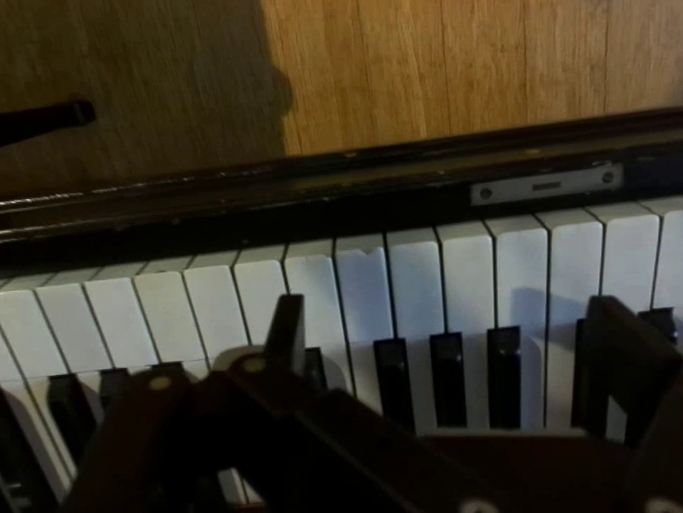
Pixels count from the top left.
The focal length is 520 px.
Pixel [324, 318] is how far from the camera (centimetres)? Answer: approximately 25.0 centimetres
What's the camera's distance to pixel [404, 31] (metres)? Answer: approximately 0.908 metres
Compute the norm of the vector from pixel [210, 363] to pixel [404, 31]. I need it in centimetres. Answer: approximately 80.2 centimetres
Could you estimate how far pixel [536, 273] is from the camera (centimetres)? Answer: approximately 23.8 centimetres
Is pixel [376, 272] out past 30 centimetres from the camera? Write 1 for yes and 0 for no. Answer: 0
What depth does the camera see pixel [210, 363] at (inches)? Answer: approximately 10.3 inches
